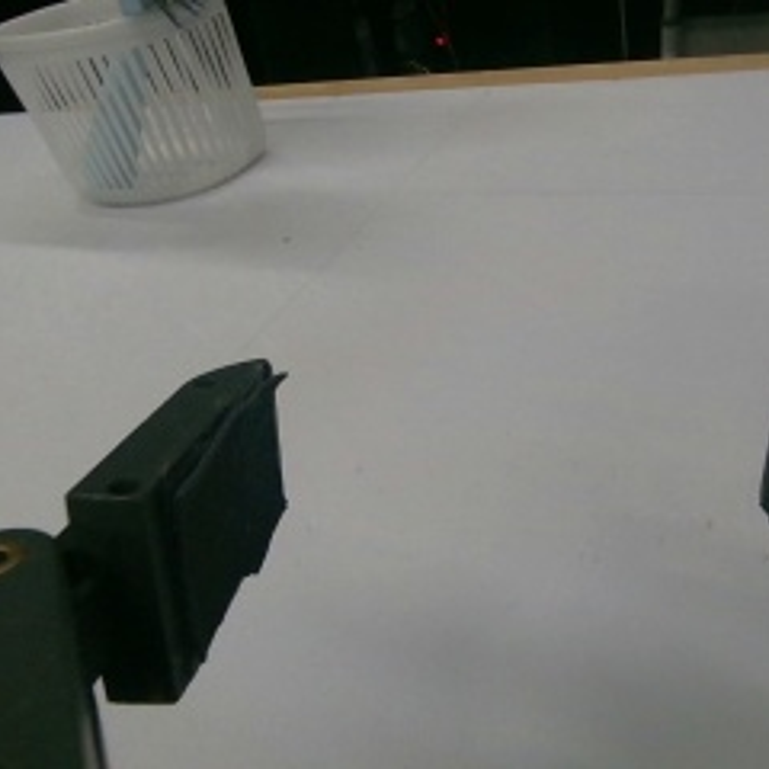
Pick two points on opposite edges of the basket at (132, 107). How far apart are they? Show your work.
Physical span ≈ 11.6 cm
Opposite edges: (38, 129), (242, 61)
Apparent span = √((242 − 38)² + (129 − 61)²) = 215 px
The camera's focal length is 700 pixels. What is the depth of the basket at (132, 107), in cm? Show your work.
Distance from the camera = focal length × physical span ÷ apparent span = 700 × 11.6 ÷ 215 = 37.8 cm
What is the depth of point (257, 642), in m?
0.17
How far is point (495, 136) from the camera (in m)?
0.38
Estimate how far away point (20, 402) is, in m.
0.26
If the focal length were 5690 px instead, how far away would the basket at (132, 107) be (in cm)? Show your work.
Distance from the camera = focal length × physical span ÷ apparent span = 5690 × 11.6 ÷ 215 = 307.0 cm
